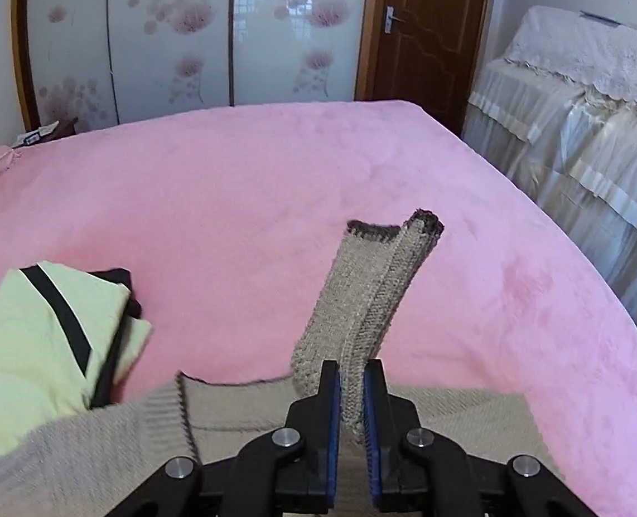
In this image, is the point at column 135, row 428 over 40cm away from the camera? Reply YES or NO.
NO.
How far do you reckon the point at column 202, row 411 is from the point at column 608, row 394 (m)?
Approx. 0.513m.
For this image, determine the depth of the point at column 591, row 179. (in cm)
Approx. 86.4cm.
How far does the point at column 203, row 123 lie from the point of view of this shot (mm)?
Approx. 1057mm.
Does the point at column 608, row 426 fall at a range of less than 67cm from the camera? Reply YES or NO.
YES.
